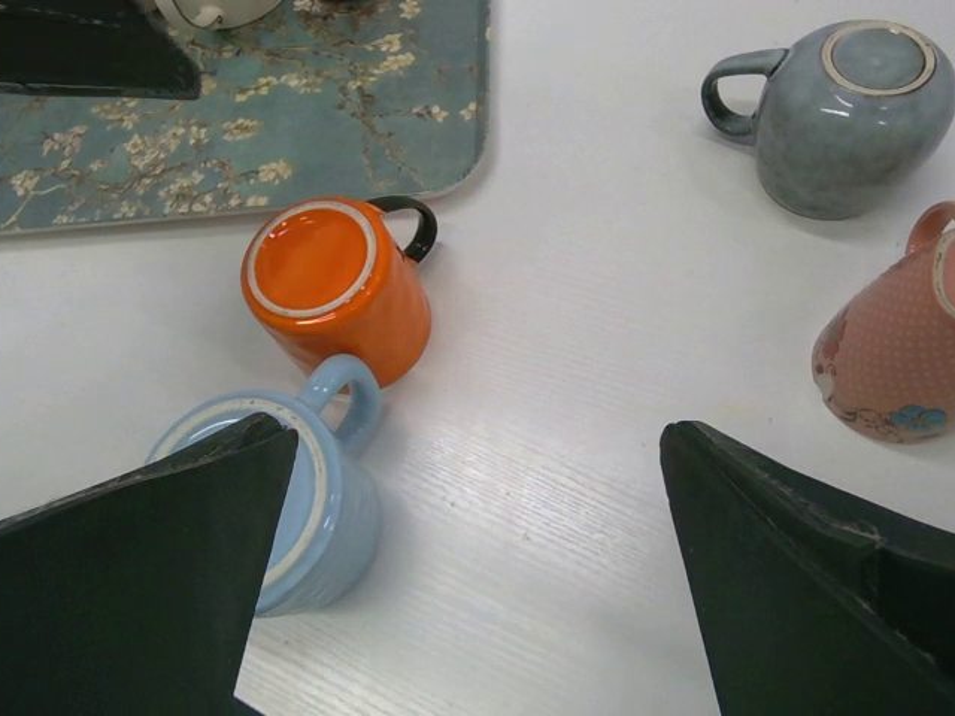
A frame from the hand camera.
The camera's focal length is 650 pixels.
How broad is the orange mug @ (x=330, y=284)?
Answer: 9.7 cm
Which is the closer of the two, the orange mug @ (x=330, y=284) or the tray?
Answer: the orange mug
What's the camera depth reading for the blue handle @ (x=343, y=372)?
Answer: 32.2 cm
